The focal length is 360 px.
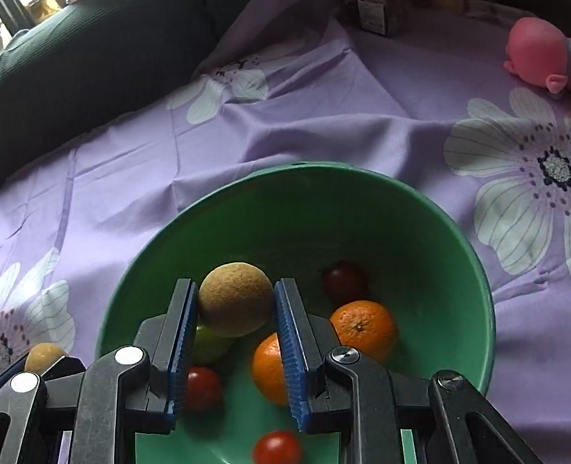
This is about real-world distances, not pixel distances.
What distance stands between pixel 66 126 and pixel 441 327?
617mm

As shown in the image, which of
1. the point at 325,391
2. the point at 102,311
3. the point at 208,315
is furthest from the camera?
the point at 102,311

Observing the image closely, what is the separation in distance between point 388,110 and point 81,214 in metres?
0.37

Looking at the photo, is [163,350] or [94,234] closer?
[163,350]

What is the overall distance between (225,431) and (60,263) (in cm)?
24.3

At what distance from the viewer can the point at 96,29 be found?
45.3cm

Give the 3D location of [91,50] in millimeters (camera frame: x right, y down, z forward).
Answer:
(-314, -297, 464)

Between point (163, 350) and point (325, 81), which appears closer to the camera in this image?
point (163, 350)

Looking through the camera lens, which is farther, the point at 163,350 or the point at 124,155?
the point at 124,155

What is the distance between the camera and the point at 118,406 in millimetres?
61

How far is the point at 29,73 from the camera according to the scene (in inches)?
17.72

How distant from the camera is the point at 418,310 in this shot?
0.662 ft

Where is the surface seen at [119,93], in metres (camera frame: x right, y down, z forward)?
(-0.272, -0.228, 0.510)

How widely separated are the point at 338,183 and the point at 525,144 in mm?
219

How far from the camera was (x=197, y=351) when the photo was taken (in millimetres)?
219

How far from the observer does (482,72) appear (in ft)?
1.19

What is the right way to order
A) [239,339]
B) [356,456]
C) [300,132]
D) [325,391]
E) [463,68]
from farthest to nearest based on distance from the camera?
[463,68] > [300,132] > [239,339] > [325,391] > [356,456]

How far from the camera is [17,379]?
0.200 ft

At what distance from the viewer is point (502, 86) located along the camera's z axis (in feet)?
1.13

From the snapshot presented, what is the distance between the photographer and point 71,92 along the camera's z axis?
0.49 metres

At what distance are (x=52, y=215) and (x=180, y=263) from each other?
0.917 ft

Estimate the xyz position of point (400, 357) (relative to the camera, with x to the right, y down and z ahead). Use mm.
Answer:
(71, 76, 199)

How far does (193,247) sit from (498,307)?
21.3cm
